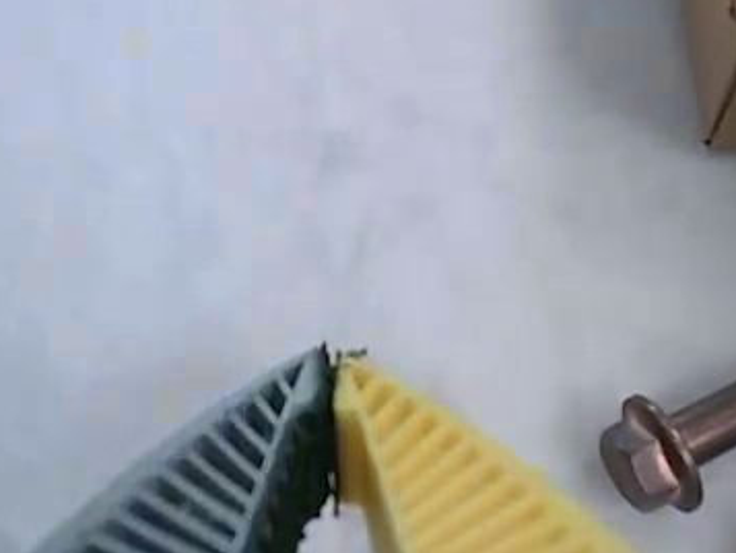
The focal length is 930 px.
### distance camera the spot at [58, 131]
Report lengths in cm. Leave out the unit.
22.1

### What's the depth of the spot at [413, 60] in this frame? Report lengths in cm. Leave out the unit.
21.8

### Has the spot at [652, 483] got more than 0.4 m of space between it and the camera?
No.

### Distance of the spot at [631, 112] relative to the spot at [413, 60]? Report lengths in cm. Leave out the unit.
5.2

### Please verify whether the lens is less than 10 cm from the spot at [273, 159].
No.

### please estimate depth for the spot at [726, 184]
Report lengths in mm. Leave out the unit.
195

